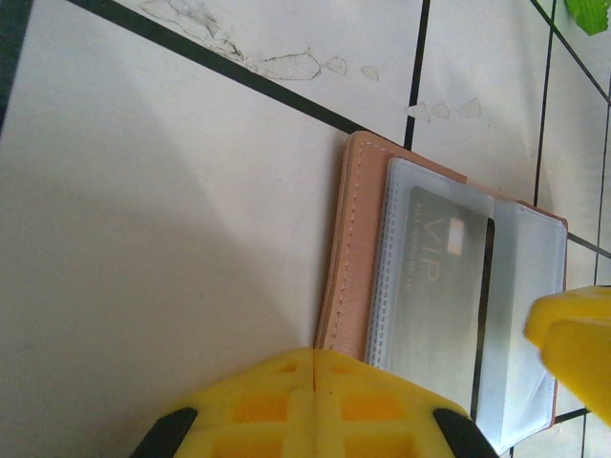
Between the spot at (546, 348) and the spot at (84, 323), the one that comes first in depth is the spot at (84, 323).
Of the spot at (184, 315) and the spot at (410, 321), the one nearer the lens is the spot at (184, 315).
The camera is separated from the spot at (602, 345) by 4 in.
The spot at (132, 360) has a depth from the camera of 3 in.
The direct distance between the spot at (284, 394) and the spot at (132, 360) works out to 1 in.
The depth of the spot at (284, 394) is 3 in.
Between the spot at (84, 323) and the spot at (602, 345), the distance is 5 in.
